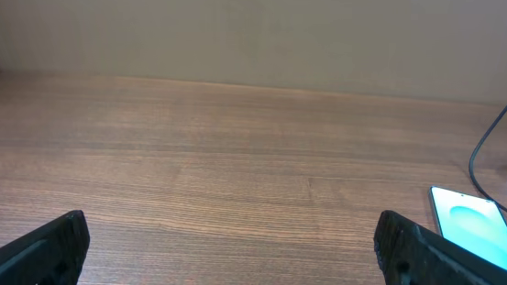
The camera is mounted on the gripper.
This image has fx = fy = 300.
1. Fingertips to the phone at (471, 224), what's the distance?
35.1 centimetres
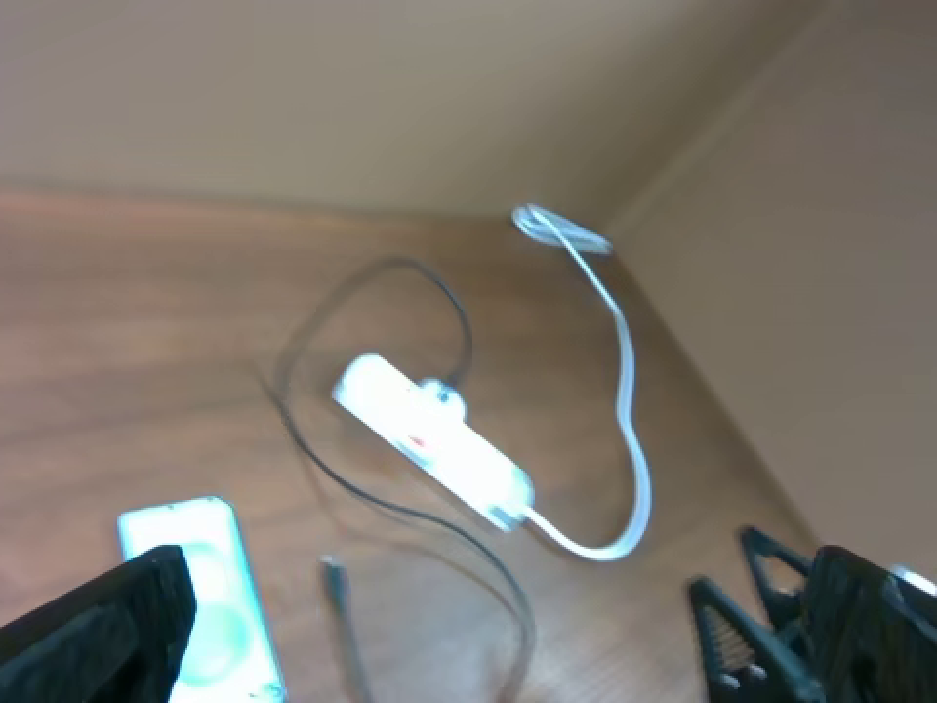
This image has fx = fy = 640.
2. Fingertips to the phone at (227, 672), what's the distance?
38.0 centimetres
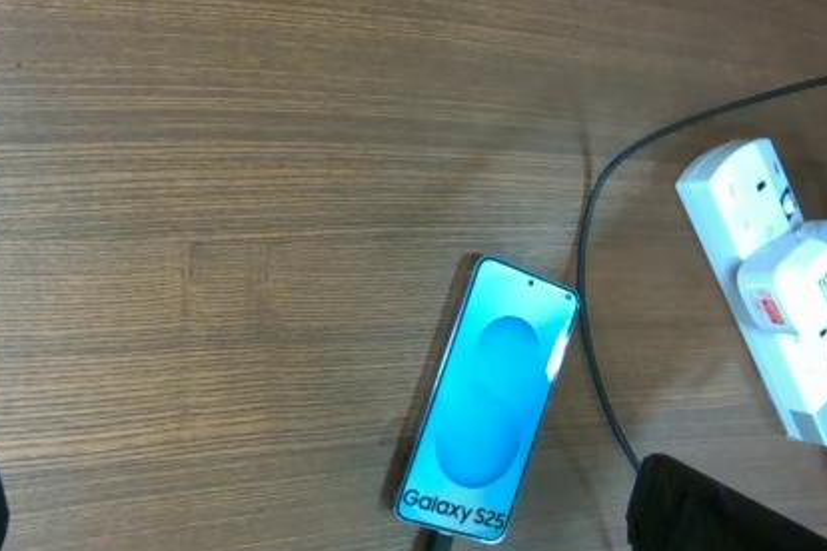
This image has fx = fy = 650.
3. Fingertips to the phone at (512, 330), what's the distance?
27.5 centimetres
